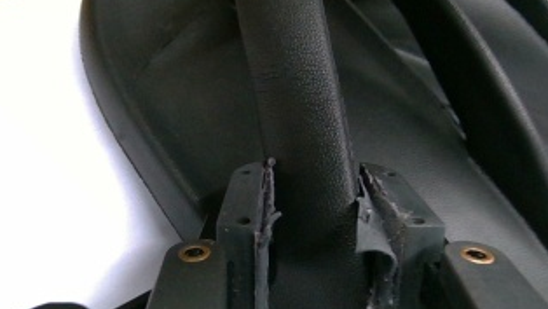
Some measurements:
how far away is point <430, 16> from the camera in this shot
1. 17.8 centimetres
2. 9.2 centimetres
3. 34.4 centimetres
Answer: 1.
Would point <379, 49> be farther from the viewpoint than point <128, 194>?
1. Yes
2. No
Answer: 1.
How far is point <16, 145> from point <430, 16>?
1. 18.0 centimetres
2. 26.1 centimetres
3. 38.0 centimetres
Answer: 1.
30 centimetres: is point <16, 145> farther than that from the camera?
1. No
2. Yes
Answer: 1.
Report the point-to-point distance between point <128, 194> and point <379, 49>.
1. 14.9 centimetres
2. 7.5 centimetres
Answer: 1.
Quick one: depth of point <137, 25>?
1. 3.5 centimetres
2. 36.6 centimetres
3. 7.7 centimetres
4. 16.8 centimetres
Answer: 4.
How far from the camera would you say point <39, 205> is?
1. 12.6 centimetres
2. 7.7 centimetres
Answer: 1.
